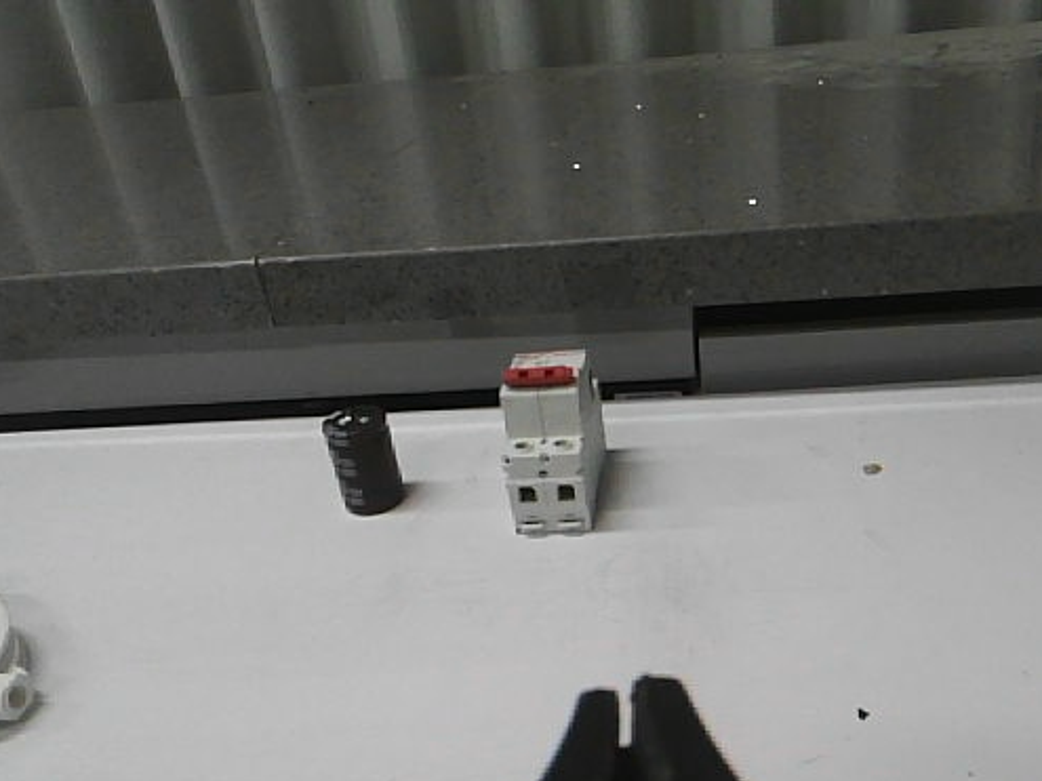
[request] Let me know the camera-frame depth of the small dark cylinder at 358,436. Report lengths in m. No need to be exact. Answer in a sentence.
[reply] The camera sees the small dark cylinder at 358,436 at a depth of 0.48 m.
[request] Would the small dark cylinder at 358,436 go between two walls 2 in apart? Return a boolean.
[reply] True
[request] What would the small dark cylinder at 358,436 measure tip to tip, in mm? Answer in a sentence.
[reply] From one end to the other, the small dark cylinder at 358,436 is roughly 51 mm.
